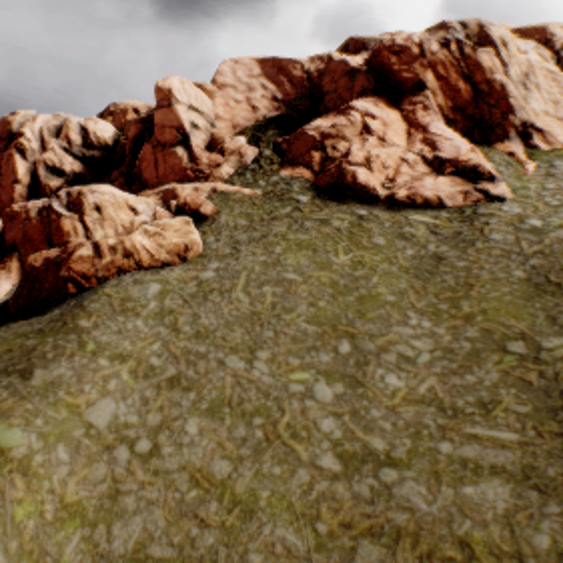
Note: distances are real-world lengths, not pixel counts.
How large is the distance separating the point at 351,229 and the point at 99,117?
114 feet

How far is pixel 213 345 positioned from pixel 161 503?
28.1 feet

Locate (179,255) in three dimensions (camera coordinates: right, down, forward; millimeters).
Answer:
(-5944, -1606, 36308)

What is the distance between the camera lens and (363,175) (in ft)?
142

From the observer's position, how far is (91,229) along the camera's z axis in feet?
138

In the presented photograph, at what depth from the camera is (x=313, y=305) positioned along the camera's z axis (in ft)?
108

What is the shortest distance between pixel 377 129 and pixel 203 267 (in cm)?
1920

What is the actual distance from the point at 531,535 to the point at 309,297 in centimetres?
1546

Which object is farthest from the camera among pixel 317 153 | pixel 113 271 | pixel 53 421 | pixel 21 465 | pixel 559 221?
pixel 317 153

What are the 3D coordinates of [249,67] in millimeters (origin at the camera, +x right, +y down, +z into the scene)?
(-2985, -19632, 56372)

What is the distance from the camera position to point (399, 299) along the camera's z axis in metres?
33.6

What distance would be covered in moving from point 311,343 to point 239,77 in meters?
33.3

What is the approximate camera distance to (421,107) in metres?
48.9

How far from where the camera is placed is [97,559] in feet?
66.7

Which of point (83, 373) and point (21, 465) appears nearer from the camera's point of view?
point (21, 465)

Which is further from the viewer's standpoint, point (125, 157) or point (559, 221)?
point (125, 157)

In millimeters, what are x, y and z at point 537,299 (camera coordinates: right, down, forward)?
(11903, 567, 32758)

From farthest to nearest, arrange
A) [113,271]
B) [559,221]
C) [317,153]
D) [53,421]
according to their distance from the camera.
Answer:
[317,153] → [559,221] → [113,271] → [53,421]

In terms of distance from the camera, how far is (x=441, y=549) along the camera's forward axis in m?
20.3

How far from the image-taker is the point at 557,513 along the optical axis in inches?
833

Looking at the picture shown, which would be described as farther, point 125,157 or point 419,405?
point 125,157

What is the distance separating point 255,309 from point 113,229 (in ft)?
51.2

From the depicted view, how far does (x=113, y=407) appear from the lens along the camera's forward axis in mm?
25595
